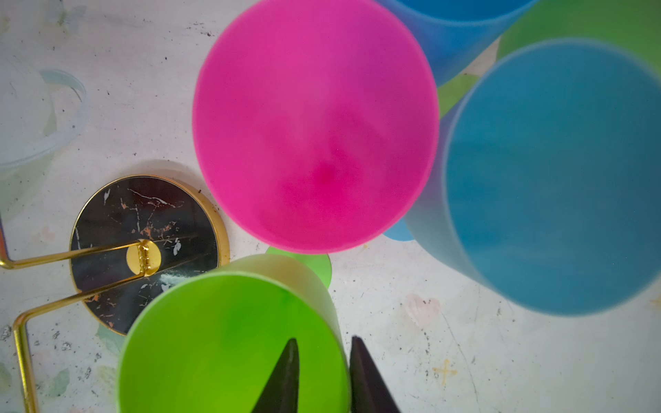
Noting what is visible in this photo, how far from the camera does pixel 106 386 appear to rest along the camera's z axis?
25.6 centimetres

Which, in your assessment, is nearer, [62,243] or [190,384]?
[190,384]

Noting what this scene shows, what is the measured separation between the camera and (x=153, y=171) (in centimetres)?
24.7

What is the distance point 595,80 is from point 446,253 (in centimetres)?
7.5

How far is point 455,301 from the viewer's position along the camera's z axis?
243 mm

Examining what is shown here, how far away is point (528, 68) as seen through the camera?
0.082 metres

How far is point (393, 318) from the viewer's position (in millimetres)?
245

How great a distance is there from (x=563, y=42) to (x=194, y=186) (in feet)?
0.904

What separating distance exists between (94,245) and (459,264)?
314 millimetres

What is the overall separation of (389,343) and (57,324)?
1.201 feet

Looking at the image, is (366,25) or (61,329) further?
(61,329)

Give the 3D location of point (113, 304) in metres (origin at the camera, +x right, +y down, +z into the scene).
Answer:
(-0.211, 0.080, 0.232)

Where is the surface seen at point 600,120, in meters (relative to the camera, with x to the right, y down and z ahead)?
(0.103, -0.034, 0.087)

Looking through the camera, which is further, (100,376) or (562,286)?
(100,376)

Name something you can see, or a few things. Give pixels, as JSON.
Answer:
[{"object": "pink glass", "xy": [314, 121]}, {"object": "green wine glass", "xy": [221, 340]}]

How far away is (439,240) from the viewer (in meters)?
0.089

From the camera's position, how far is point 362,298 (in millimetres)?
245

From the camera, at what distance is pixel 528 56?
0.254ft
